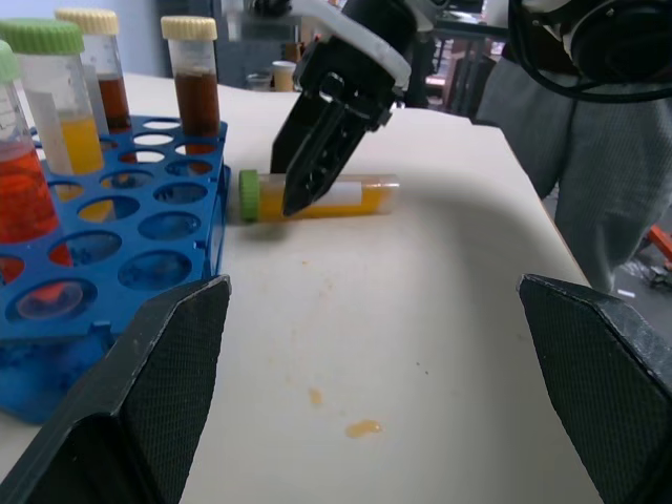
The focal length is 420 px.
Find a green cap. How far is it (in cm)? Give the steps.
Pixel: (248, 177)
Edges: (249, 170), (249, 221)
Apparent size = 221 - 170 = 51 px
Real size ≈ 3.5 cm
Distance from the camera = focal length × real size / apparent size = 420 × 3.5 / 51 = 28.8 cm
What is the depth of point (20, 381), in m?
0.17
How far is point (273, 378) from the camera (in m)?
0.18
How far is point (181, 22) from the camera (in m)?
0.27
